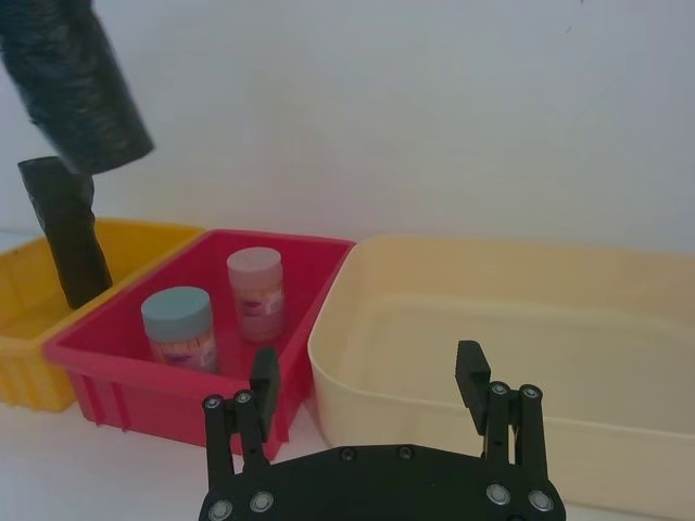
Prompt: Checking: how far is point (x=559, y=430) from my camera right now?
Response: 23.3 cm.

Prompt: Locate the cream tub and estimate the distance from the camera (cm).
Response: (x=510, y=326), 43.5 cm

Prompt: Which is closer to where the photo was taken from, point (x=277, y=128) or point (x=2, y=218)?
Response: Point (x=277, y=128).

